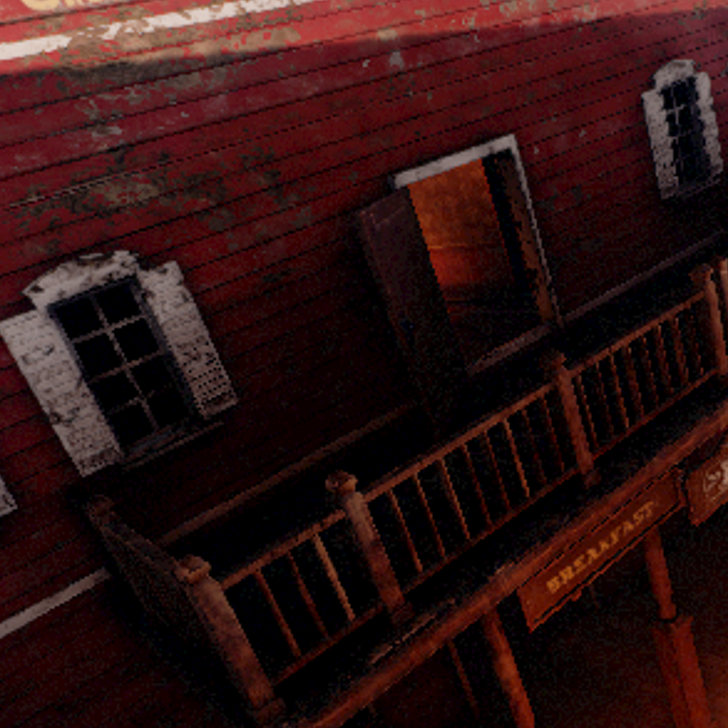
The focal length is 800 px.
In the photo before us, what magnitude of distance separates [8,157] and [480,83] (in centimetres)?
479

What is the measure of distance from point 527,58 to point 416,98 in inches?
67.5

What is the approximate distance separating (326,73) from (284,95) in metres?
0.53

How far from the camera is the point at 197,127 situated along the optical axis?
7.64 metres

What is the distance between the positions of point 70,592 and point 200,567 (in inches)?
130

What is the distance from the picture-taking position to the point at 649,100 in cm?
1047

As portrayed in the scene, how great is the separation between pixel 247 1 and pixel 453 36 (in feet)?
7.47

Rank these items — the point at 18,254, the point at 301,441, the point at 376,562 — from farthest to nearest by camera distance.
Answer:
the point at 301,441 → the point at 18,254 → the point at 376,562

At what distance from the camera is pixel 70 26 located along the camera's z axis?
7146 mm

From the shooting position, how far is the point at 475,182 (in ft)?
38.8

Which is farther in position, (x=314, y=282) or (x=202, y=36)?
(x=314, y=282)

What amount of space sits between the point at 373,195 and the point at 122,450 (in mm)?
3509

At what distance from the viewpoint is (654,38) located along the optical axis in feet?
34.5

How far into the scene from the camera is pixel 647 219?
1065cm

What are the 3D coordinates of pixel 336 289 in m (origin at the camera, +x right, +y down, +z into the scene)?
(-0.21, -0.71, 8.37)

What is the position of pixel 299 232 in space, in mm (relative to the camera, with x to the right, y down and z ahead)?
(-546, -1222, 8155)

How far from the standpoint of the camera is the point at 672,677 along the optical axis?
744 centimetres

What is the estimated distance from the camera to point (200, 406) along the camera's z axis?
763 centimetres

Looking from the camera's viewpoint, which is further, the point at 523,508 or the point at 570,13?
the point at 570,13

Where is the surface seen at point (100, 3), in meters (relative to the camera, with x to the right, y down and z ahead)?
(-1.98, -2.79, 7.24)

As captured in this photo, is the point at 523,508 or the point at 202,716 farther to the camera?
the point at 202,716

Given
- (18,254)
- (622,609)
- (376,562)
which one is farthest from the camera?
(622,609)

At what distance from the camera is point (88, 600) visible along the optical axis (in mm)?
7275
